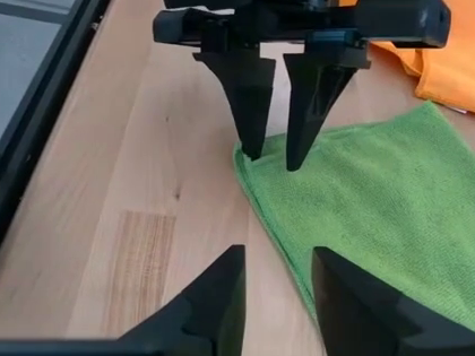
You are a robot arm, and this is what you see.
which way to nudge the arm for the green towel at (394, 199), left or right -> right
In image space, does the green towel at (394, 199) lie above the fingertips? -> yes
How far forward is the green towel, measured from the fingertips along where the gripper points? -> 6.2 inches
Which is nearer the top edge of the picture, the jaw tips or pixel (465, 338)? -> the jaw tips
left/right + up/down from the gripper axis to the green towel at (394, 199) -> right by 3.6 inches; down by 1.5 inches
